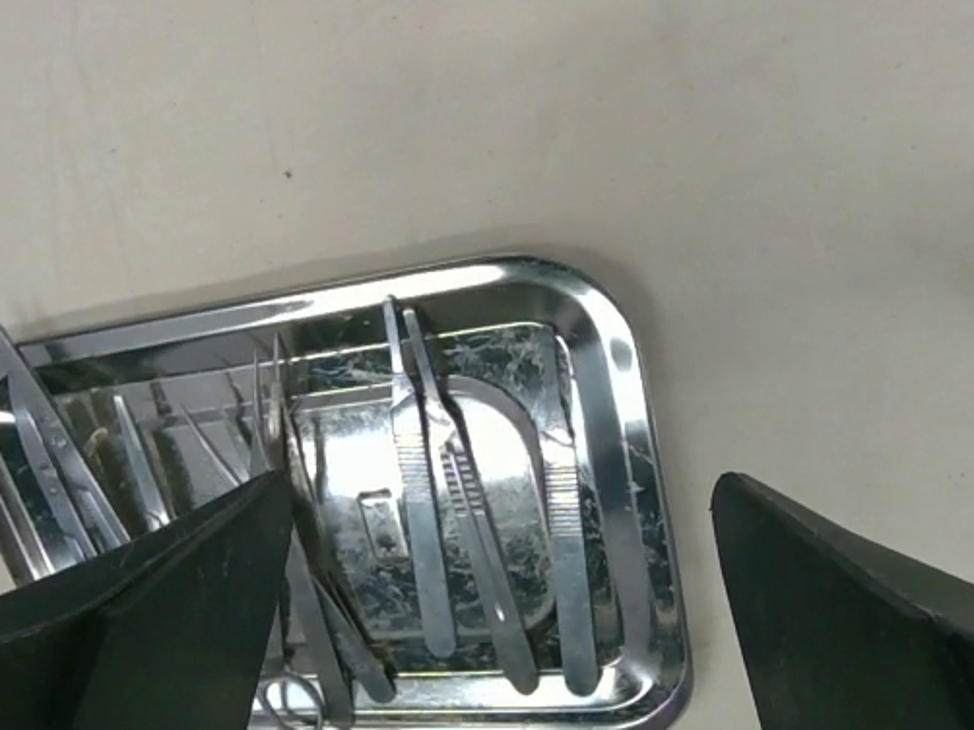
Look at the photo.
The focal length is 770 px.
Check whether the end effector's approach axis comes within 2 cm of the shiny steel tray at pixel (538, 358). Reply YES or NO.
NO.
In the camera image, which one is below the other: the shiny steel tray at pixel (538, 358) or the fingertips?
The fingertips.
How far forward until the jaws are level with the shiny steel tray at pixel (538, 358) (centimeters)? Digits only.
6.7
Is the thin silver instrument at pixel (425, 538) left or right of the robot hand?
left
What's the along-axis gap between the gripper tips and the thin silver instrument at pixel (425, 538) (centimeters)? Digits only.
4.2
